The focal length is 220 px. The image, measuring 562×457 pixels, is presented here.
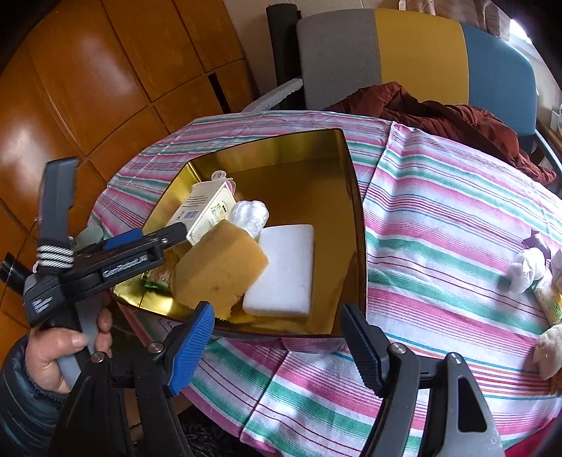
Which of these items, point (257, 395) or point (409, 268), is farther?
point (409, 268)

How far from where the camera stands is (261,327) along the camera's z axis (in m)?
0.196

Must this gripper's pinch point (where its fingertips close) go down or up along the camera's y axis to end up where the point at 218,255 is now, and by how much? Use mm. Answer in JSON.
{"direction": "up", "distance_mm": 29}

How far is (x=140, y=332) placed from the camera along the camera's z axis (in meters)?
0.232

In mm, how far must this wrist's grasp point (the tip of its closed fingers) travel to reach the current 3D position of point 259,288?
61

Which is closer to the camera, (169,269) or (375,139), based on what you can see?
(169,269)

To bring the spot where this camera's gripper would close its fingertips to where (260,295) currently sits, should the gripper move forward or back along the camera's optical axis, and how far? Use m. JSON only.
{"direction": "forward", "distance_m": 0.055}

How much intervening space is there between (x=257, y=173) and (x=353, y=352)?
12.51 inches

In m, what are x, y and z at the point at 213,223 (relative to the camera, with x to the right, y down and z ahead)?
(-0.073, -0.027, 0.243)

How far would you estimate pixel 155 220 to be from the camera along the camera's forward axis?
0.289 meters

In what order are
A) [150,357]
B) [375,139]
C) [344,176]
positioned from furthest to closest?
1. [375,139]
2. [344,176]
3. [150,357]

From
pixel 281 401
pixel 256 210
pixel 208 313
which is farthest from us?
pixel 256 210

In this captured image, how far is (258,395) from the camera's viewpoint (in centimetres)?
15.6

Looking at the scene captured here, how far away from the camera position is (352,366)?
153mm

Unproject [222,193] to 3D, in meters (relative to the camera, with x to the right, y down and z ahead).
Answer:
(-0.069, -0.066, 0.264)

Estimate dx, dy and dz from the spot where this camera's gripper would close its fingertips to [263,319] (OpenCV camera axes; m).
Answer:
(-0.014, 0.034, 0.070)

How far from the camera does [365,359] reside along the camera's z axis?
7.5 cm

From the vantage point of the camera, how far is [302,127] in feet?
1.361

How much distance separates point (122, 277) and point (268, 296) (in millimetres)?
119

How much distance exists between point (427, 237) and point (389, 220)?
52mm

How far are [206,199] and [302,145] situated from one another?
170mm

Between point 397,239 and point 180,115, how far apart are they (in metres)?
1.118

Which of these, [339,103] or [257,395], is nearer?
[257,395]

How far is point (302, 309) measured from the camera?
6.68 inches

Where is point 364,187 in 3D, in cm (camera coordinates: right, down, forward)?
(11.7, -7.7, 26.2)

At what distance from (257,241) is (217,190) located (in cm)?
8.7

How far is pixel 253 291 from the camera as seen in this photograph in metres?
0.188
